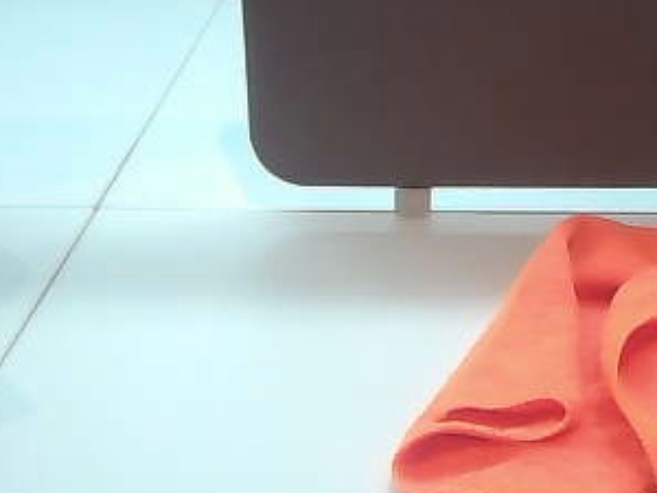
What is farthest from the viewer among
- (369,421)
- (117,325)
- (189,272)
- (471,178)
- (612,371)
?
(471,178)

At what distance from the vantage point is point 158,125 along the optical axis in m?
0.80

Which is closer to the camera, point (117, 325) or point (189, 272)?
point (117, 325)

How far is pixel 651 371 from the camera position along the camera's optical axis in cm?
41.0

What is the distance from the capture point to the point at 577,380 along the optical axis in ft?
1.35

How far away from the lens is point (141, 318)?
51.2cm

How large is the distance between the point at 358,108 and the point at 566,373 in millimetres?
243

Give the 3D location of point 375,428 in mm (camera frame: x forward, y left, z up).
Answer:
(420, -20, -78)

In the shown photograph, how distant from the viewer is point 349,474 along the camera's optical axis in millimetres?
392

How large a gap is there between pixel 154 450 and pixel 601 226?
0.27 m

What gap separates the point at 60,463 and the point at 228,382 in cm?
8.4

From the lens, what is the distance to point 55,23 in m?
1.13

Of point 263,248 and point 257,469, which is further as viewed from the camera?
point 263,248

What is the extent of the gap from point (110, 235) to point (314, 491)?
10.80 inches

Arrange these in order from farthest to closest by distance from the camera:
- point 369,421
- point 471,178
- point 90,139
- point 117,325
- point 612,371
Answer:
1. point 90,139
2. point 471,178
3. point 117,325
4. point 369,421
5. point 612,371

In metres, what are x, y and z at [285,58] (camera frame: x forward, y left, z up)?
(0.584, 0.024, 0.109)

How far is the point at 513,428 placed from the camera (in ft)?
1.27

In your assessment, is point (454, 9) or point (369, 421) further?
point (454, 9)

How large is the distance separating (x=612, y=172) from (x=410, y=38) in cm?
15.2

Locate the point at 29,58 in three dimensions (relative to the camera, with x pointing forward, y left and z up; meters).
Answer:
(0.986, 0.284, 0.179)

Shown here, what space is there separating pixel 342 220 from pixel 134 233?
12.6 centimetres

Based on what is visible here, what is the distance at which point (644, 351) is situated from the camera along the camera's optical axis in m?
0.42

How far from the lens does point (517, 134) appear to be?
1.970 ft
